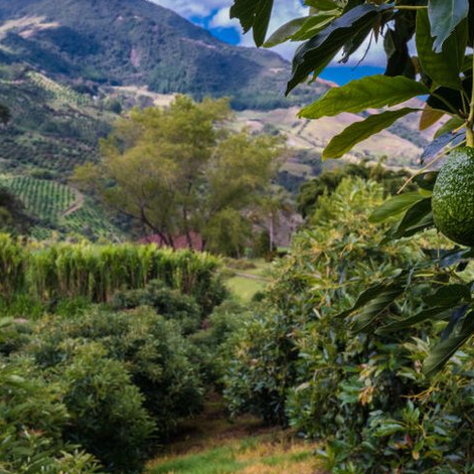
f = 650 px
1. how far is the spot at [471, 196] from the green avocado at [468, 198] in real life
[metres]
0.004 m
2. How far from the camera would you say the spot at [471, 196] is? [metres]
0.643 m
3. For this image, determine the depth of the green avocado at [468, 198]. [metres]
0.643 m
